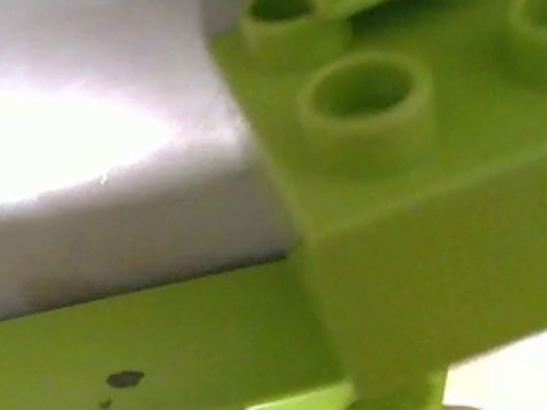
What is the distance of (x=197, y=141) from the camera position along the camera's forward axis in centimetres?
8.4

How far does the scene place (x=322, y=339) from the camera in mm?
84

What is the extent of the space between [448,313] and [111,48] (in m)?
0.04

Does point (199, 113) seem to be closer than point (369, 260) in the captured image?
No

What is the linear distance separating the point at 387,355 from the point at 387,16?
2.7 cm

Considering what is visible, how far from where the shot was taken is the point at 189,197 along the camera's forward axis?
8.8 centimetres

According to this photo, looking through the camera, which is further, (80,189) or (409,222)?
(80,189)

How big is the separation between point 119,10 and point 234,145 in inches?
0.81

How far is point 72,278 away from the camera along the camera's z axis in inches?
3.55

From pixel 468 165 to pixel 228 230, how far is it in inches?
1.68

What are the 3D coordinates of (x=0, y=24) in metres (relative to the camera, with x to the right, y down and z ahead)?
(-0.025, -0.017, 0.069)

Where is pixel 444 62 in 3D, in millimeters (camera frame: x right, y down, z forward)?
(13, -11, 62)

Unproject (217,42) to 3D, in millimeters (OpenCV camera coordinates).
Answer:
(-5, -16, 75)

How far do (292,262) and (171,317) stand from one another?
0.02m

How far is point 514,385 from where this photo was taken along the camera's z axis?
12.9cm

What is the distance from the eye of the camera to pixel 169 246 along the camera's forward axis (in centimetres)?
9.1

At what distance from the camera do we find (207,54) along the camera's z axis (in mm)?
77

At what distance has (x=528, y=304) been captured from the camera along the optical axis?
6.3 cm

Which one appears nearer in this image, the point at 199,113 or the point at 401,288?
the point at 401,288

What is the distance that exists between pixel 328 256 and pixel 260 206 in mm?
39

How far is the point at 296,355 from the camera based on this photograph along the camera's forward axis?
8.3 cm
